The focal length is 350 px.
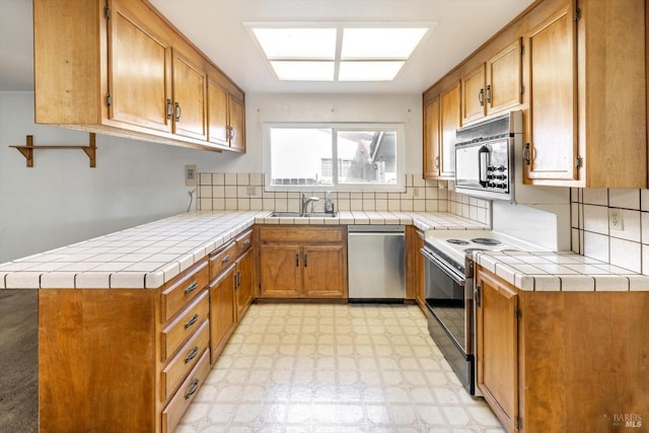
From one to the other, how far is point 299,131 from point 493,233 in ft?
7.62

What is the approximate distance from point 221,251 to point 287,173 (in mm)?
1816

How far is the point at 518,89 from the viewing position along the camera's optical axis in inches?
78.9

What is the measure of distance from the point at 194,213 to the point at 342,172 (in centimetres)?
167

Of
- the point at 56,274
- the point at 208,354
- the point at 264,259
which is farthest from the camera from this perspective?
the point at 264,259

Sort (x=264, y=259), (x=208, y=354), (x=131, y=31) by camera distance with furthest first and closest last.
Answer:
(x=264, y=259), (x=208, y=354), (x=131, y=31)

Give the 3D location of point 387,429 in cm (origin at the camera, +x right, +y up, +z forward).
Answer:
(31, -104, 171)

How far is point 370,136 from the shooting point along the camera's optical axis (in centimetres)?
401

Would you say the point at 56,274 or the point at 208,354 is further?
the point at 208,354

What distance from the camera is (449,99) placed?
10.2 feet

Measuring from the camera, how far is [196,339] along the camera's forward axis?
1926mm

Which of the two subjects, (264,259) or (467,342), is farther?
(264,259)

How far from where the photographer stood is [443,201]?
3961 mm

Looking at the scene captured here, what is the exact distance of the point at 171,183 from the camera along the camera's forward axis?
3.91 m

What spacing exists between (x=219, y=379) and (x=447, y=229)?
2003 mm

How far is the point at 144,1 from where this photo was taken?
1.85 metres

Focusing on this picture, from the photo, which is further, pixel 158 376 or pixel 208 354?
pixel 208 354

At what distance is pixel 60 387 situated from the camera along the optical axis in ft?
4.86

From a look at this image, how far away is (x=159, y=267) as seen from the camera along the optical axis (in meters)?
1.55

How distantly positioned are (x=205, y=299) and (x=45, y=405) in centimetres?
82

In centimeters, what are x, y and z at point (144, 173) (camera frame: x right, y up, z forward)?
(-200, 47, 389)

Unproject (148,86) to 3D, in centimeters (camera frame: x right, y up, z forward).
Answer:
(-97, 72, 194)

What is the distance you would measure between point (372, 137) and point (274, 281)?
195 cm
